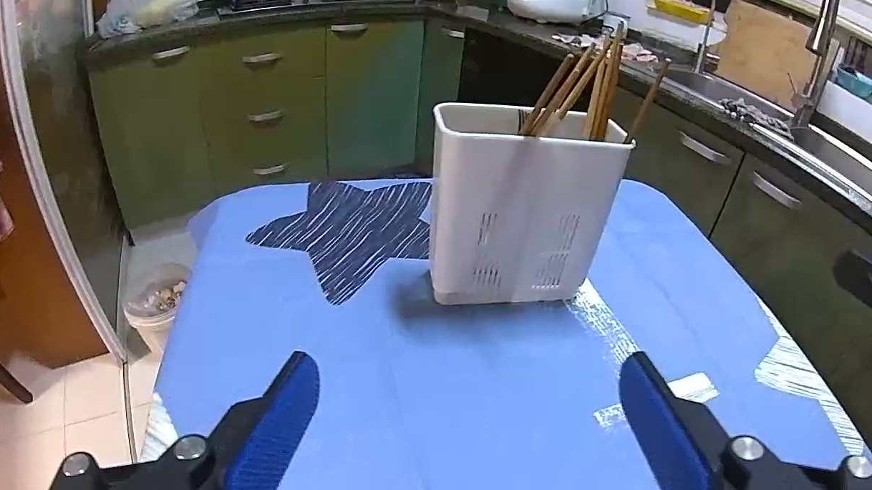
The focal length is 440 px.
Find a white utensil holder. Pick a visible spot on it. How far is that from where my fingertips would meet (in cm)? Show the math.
Where the fingertips would meet: at (467, 359), depth ≈ 13.1 cm
White utensil holder: at (522, 209), depth ≈ 31.9 cm
Ahead = object depth - fingertip depth = 31.9 - 13.1 = 18.8 cm
Right of the fingertips ≈ 4.0 cm
Down from the fingertips ≈ -6.0 cm
Distance = sqrt(ahead^2 + right^2 + down^2) = sqrt(18.8^2 + 4.0^2 + (-6.0)^2) = 20.1 cm
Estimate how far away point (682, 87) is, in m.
0.88
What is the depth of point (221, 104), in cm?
130.8
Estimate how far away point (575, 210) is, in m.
0.33
